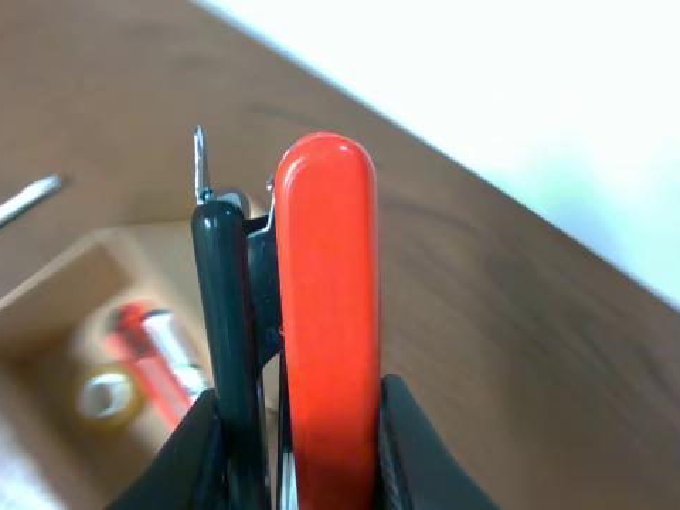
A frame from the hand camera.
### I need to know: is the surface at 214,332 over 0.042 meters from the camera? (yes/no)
Yes

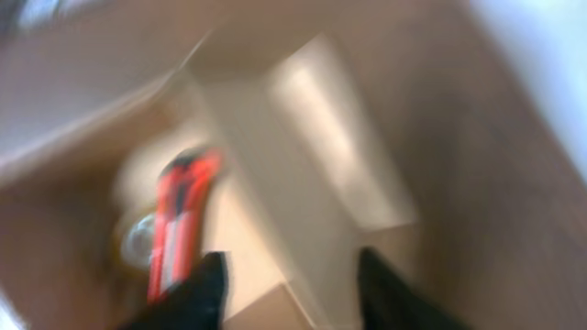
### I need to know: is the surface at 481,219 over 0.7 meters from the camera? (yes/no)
No

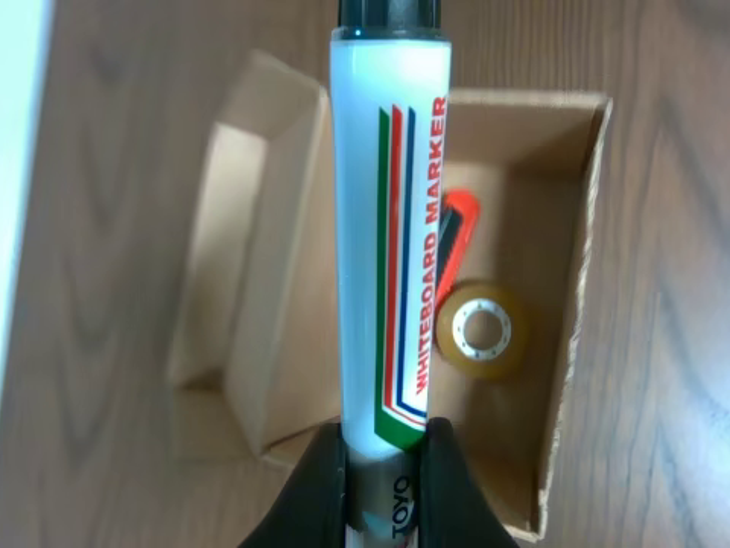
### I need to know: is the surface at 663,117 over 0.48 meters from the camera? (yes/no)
No

